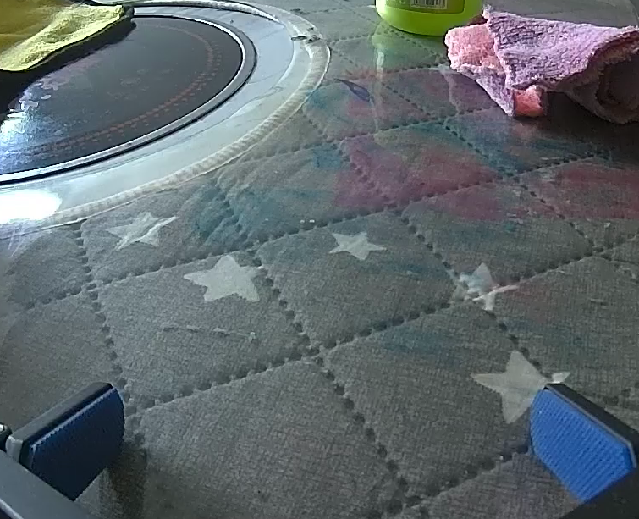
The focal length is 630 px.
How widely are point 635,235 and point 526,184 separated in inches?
1.94

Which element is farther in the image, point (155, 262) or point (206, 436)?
point (155, 262)

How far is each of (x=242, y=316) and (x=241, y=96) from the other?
16.2 centimetres

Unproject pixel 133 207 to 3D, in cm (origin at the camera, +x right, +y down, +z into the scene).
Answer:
(-7.3, -2.0, 23.8)

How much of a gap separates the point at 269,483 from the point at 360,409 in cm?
3.2

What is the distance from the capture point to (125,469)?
14.9 cm

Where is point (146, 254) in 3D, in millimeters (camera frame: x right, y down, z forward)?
(-60, -2, 215)

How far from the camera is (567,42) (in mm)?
268

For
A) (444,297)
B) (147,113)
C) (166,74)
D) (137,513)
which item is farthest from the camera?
(166,74)

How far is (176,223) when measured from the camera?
9.01 inches

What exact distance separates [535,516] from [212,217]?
15.3cm

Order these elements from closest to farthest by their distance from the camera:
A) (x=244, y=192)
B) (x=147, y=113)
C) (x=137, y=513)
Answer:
(x=137, y=513) → (x=244, y=192) → (x=147, y=113)

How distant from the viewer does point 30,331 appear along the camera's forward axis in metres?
0.19

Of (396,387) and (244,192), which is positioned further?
(244,192)

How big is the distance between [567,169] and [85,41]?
327 millimetres

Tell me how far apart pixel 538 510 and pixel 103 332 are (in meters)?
0.14

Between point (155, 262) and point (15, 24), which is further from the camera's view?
point (15, 24)

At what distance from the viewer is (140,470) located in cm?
14.9

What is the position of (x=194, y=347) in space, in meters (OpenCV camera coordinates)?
(-0.037, 0.026, 0.182)

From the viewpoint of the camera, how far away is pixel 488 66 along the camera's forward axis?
0.29m

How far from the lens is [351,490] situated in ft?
0.47

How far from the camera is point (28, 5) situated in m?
0.46

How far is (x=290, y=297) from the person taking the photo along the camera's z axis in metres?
0.20
